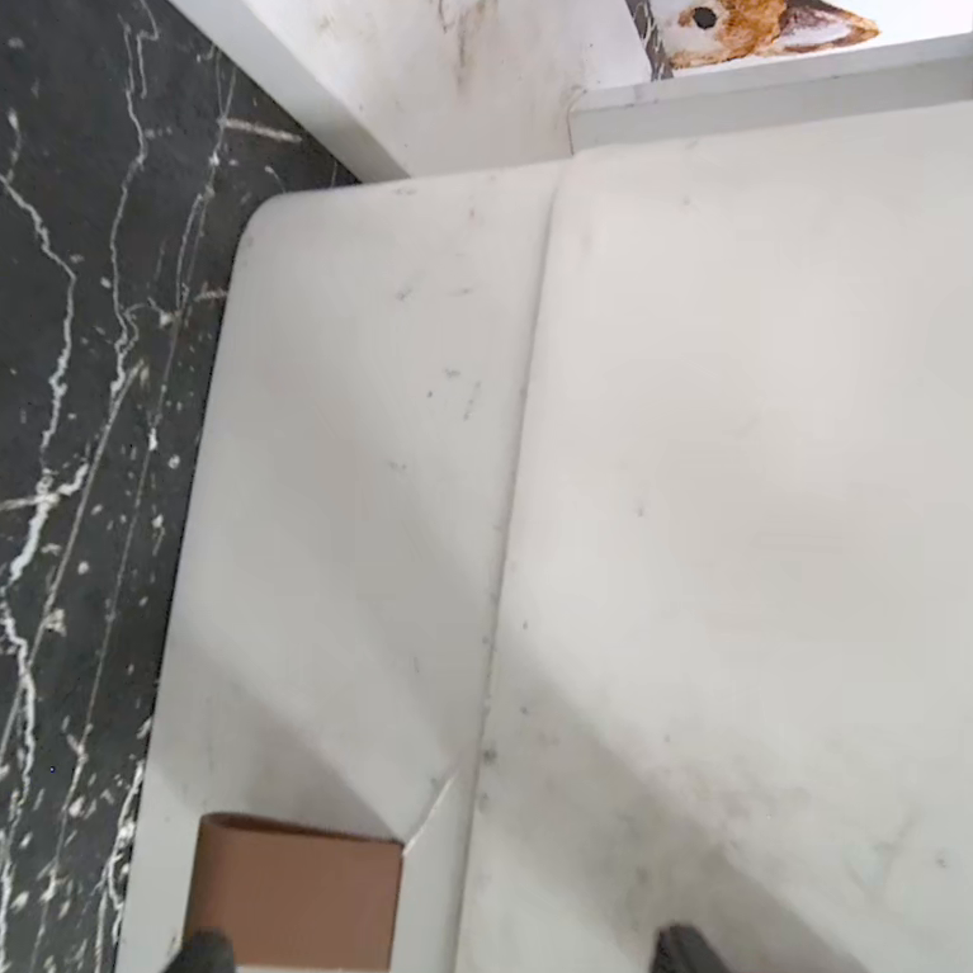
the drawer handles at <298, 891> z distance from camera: 5.6 in
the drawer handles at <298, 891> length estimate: 1.4 in
